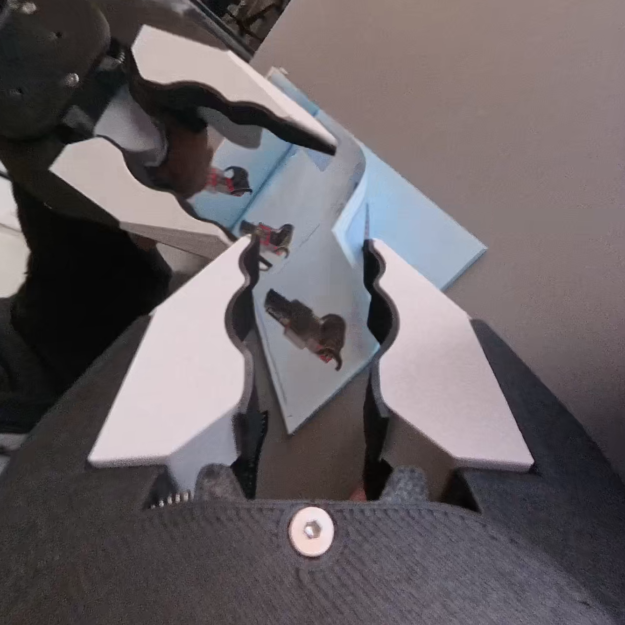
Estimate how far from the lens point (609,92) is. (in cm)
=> 12.6 cm
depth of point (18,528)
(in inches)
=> 2.2 in
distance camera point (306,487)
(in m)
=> 0.178 m
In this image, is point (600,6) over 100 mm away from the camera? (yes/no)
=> yes
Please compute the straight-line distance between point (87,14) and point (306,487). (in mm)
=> 232 mm
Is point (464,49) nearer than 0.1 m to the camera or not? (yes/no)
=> no
